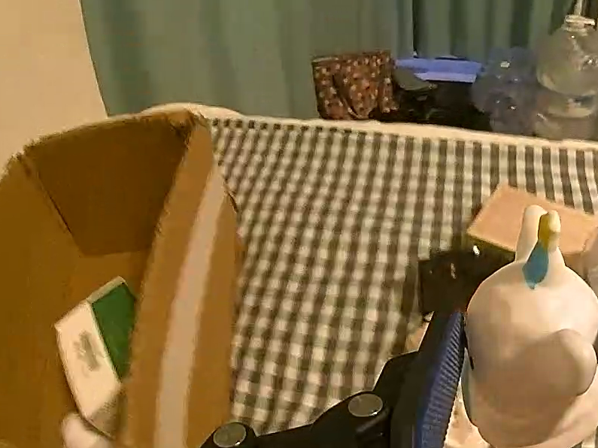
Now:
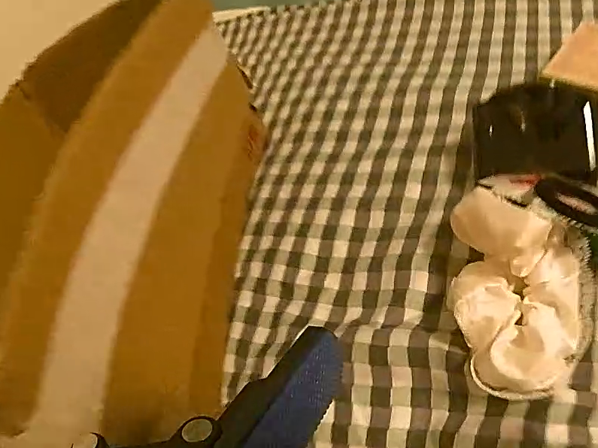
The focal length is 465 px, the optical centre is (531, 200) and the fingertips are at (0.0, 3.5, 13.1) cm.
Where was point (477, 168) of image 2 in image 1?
[419, 301]
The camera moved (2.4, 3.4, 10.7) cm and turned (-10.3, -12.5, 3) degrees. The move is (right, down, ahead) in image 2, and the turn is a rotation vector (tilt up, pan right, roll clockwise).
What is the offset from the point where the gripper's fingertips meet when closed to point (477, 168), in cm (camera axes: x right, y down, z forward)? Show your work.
In image 1: (419, 301)
Lens distortion: too large to triangulate
Depth by eye: about 24.2 cm
Right of the camera = (x - centre x) * depth / focal length = (477 - 531) * 24.2 / 465 = -2.8 cm
Down from the camera = (y - centre y) * depth / focal length = (168 - 200) * 24.2 / 465 = -1.7 cm
Offset = (right, down, depth) - fingertips = (-2.8, -1.7, 24.2) - (0.0, 3.5, 13.1) = (-2.8, -5.2, 11.1) cm
Is that point where the fingertips would close? no
